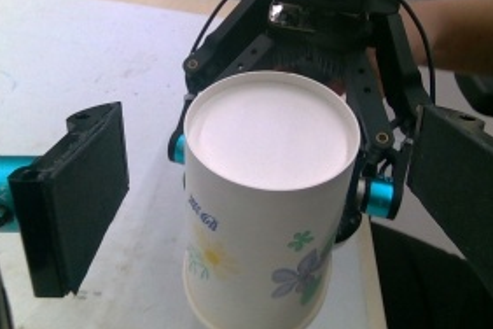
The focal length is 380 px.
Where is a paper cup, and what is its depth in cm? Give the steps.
Location: (271, 125)
Endpoints: (187, 201), (343, 201)
Apparent size = 343 - 187 = 156 px
Physical size ≈ 4.9 cm
Depth = focal length * physical size / apparent size = 380 * 4.9 / 156 = 11.9 cm
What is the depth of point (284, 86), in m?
0.135
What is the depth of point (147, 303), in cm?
21.0
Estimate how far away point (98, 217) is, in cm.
8.5
